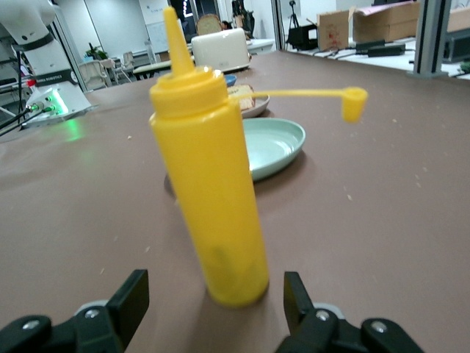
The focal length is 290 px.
The separation between the fingertips and the yellow squeeze bottle at pixel (208, 191) measures 2 inches.
